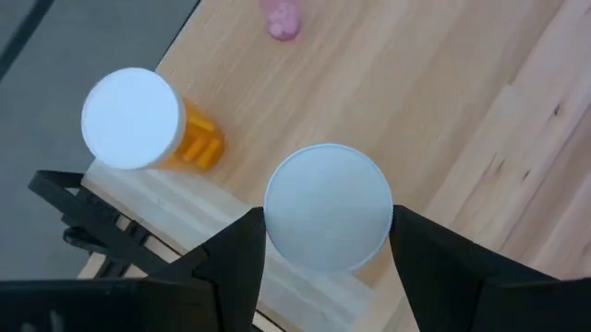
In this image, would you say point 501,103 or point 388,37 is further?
point 501,103

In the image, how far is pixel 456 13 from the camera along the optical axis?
0.603 ft

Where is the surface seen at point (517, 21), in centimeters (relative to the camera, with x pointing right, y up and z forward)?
(13.3, 9.0, 18.0)

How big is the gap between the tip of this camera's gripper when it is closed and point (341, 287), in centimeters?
8.5

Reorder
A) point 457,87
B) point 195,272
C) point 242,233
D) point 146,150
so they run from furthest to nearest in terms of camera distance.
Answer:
point 457,87, point 146,150, point 242,233, point 195,272

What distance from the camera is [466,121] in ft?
0.583

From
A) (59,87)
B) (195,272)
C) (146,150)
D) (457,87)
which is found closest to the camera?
(195,272)

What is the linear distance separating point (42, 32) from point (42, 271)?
1044mm

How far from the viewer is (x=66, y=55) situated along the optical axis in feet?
4.263

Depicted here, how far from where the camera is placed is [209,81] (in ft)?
0.640

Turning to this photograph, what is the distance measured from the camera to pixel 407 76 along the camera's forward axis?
0.183m

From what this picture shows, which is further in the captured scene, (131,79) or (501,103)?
(501,103)

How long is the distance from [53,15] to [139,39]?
44.6 cm

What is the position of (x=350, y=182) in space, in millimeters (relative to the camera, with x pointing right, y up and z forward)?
(18, -4, 101)

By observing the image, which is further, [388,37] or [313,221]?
[388,37]

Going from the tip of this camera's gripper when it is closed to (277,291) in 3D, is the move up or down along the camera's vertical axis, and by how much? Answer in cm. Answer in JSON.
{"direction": "down", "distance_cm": 5.4}

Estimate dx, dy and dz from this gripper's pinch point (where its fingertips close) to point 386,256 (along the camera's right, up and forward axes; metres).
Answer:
(0.042, -0.033, 0.066)

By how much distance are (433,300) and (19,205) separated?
67.62 inches

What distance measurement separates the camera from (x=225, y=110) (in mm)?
192

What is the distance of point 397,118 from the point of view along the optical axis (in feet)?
0.596

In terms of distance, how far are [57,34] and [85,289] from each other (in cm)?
175.7

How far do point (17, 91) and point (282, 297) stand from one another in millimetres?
1730

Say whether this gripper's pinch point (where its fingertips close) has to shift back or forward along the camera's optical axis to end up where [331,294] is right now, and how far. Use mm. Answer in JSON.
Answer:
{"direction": "forward", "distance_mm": 66}

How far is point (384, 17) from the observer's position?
0.616 feet

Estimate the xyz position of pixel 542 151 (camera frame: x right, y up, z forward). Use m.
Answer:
(0.256, 0.018, 0.310)

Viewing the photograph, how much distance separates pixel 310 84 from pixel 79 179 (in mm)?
164

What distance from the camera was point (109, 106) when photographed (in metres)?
0.127
